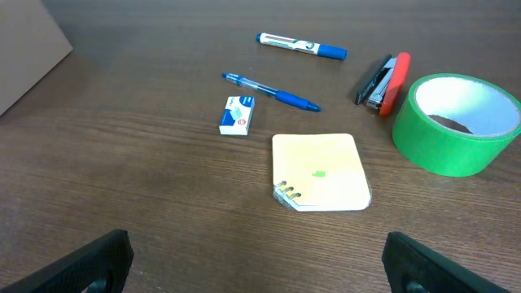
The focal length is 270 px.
<question>What tool-frame translation puts the tip on the marker?</question>
<answer>Right by 6.1 cm, up by 4.3 cm and forward by 33.9 cm</answer>
<question>Would you say the notepad is less than 31 cm from the gripper's fingertips?</question>
<answer>Yes</answer>
